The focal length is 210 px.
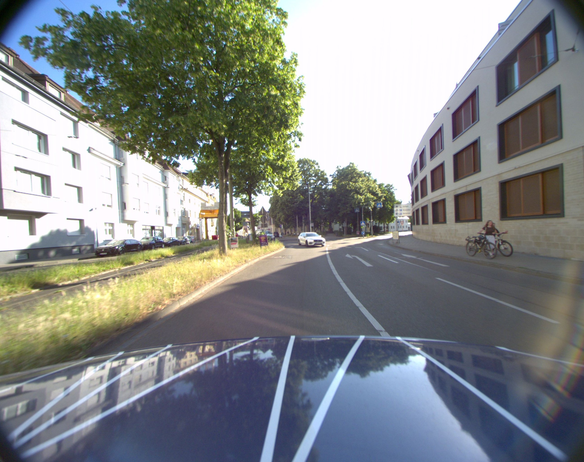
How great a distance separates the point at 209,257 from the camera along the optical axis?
11154mm

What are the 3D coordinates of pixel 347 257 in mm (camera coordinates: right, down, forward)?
(3291, 1497, 12478)

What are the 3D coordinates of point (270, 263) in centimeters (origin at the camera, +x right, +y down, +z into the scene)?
(-120, 159, 1086)

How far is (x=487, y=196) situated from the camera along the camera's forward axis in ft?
38.5

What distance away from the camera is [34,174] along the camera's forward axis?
15096 millimetres

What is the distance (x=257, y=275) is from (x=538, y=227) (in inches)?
479

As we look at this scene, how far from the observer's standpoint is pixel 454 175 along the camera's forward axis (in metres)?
15.2

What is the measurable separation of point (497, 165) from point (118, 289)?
17458 mm

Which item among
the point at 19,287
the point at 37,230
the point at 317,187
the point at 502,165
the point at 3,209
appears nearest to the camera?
the point at 19,287

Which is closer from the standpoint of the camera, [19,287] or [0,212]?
[19,287]

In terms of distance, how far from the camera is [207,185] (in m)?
18.9

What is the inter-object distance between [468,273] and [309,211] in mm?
35114

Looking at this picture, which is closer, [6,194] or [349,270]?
[349,270]

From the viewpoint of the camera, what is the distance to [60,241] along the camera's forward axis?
56.9ft

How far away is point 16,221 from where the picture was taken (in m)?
14.5

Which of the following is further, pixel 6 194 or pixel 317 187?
pixel 317 187

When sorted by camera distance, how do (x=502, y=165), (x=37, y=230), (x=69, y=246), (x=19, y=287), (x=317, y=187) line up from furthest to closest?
(x=317, y=187) → (x=69, y=246) → (x=37, y=230) → (x=502, y=165) → (x=19, y=287)

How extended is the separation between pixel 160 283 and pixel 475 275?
10.5 metres

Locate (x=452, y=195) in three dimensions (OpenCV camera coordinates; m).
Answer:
(12.05, -2.83, 15.48)

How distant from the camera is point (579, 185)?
24.2ft

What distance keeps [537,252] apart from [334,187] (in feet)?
132

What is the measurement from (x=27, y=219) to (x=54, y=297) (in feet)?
50.2

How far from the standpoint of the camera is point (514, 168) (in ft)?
32.6
